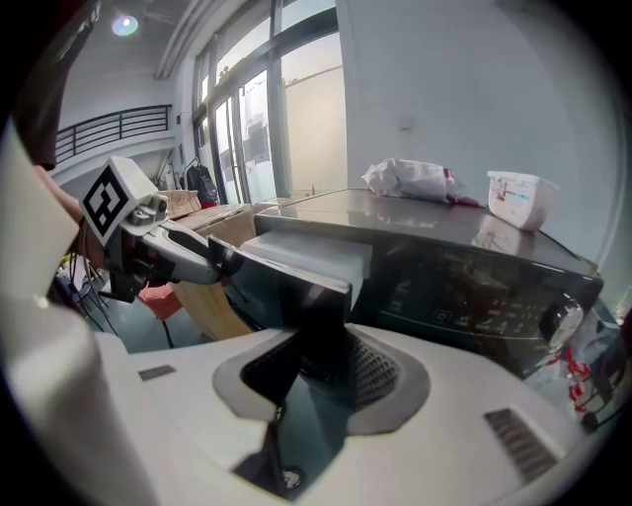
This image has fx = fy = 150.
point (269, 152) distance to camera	155.5 centimeters
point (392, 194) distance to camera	35.9 centimeters
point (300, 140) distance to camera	134.1 centimeters
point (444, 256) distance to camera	11.1 centimeters
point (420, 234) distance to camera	12.4 centimeters
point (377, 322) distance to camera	17.3 centimeters
